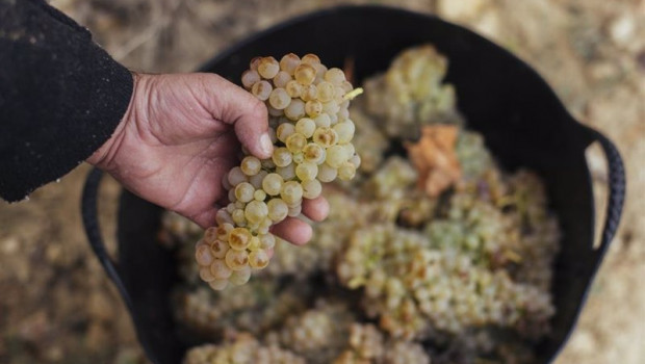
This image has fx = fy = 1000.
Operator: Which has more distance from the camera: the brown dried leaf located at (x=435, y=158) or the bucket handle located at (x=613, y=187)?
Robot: The brown dried leaf.
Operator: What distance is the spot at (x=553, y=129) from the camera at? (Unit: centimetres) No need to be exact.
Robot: Its depth is about 101 cm.
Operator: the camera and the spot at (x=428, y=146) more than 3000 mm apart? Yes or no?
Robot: no
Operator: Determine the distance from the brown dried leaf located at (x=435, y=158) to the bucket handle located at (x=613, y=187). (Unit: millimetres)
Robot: Best guess: 225 mm.
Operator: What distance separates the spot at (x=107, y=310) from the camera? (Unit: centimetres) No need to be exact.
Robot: 117 cm, roughly.
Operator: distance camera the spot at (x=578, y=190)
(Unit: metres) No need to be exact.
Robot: Approximately 0.98 m.
